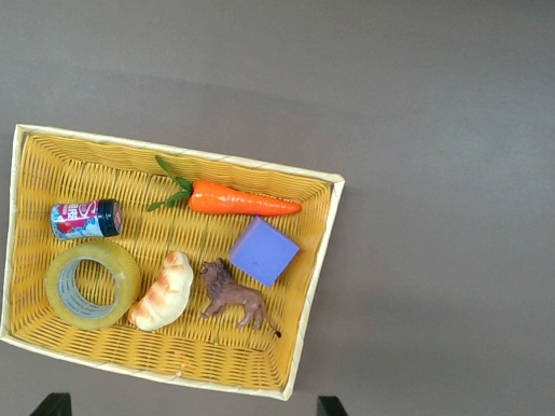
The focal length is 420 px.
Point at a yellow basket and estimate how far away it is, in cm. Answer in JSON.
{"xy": [61, 166], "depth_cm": 54.9}
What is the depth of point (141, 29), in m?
0.523
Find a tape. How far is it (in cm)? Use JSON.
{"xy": [70, 305], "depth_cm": 54.5}
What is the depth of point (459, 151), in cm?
53.2
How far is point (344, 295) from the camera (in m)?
0.571
